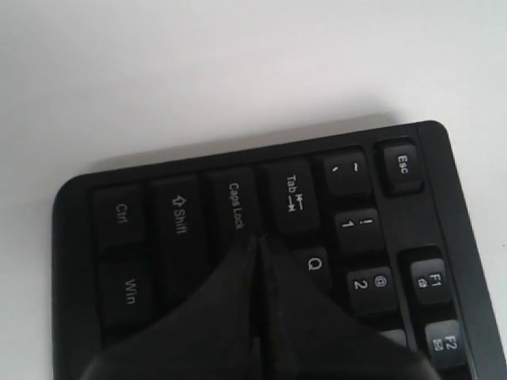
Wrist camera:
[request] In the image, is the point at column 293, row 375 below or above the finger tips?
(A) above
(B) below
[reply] (B) below
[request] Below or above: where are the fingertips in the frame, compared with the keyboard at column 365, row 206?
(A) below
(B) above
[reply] (A) below
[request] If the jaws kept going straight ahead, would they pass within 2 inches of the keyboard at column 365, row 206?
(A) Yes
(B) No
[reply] (A) Yes
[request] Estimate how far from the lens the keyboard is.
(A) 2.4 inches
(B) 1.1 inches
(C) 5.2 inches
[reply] (C) 5.2 inches
